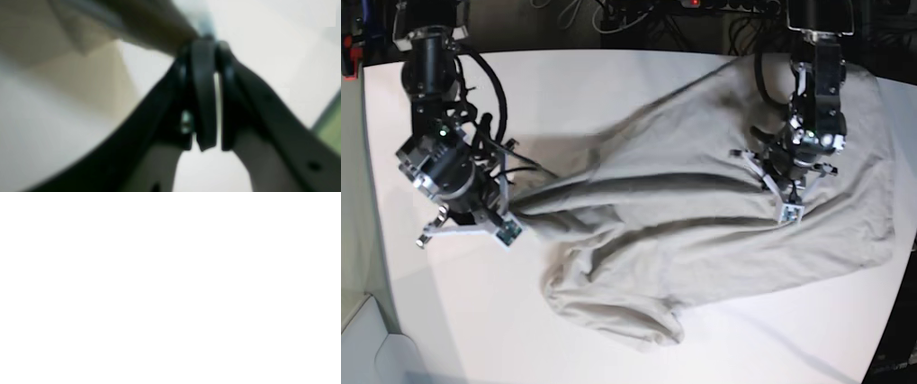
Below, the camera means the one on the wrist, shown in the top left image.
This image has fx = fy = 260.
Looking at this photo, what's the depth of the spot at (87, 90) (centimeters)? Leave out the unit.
22.2
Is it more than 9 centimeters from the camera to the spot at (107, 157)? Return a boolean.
false
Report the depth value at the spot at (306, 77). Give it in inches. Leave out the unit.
12.5
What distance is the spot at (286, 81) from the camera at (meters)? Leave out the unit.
0.305
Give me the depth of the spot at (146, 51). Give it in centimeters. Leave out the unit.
23.0
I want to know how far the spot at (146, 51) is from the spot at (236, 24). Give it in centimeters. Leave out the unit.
9.6
